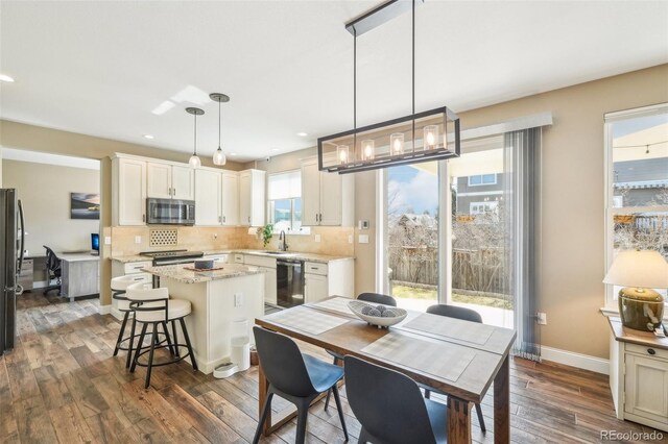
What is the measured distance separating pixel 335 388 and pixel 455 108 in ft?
10.3

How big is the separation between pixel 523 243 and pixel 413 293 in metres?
1.51

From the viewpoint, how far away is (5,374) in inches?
112

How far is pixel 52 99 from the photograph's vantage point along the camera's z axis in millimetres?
3264

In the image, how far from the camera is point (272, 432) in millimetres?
2094

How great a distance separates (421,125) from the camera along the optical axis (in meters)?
1.90

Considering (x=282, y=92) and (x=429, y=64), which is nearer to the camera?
(x=429, y=64)

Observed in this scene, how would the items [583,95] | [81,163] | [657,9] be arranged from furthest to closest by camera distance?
[81,163]
[583,95]
[657,9]

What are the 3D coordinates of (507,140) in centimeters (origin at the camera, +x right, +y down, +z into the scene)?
(183, -86, 324)

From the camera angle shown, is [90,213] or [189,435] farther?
[90,213]

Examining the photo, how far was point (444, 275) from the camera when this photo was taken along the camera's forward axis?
3.75m

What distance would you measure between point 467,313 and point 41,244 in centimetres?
835

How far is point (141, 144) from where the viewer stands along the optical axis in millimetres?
5105

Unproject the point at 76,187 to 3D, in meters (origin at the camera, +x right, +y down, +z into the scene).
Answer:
(-5.89, -0.80, 7.04)

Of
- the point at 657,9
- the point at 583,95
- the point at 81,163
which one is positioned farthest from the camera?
the point at 81,163

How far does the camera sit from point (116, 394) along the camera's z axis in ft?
8.32

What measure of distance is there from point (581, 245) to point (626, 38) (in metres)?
1.70

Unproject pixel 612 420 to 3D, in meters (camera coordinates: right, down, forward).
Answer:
(1.97, 1.41, 2.18)

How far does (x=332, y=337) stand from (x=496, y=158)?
9.36ft

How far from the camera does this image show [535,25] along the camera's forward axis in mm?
2072

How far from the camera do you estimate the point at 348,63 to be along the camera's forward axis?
2572 millimetres

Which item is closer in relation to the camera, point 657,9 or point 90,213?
point 657,9

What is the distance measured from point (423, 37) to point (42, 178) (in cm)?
815
